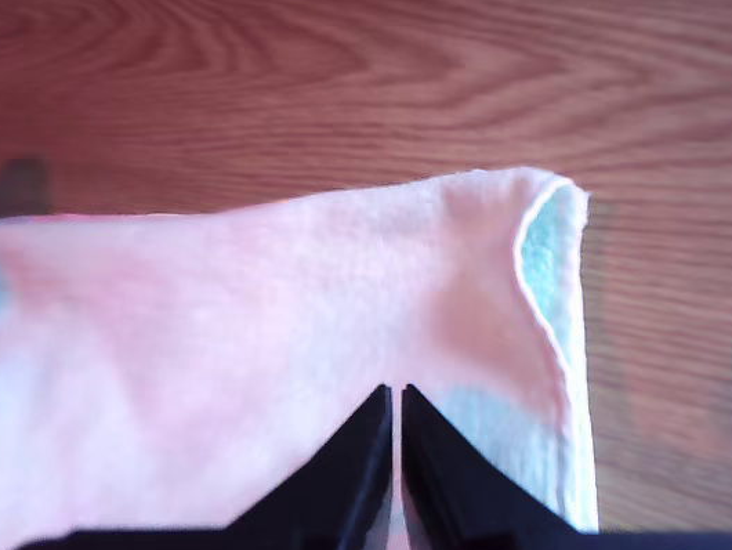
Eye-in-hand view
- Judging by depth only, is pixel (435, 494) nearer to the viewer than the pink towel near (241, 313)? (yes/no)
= Yes.
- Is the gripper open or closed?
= Nearly closed
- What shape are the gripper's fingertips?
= The fingertips taper to narrow points.
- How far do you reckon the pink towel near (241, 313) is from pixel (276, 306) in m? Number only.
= 0.012
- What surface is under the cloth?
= The cloth is on a brown surface with a wood grain.
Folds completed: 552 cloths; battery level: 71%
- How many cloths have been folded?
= 552 cloths
